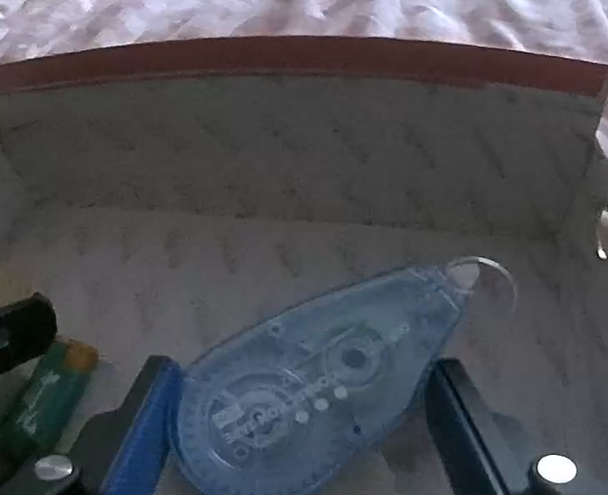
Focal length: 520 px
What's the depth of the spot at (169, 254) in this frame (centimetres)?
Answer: ~22.2 centimetres
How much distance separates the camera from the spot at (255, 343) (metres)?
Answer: ~0.118 metres
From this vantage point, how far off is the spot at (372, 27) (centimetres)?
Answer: ~32.4 centimetres
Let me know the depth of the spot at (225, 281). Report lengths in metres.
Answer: ~0.209 metres
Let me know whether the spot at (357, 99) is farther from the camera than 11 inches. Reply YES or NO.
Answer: NO
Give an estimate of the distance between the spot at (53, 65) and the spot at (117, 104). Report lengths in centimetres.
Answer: ~3.3 centimetres
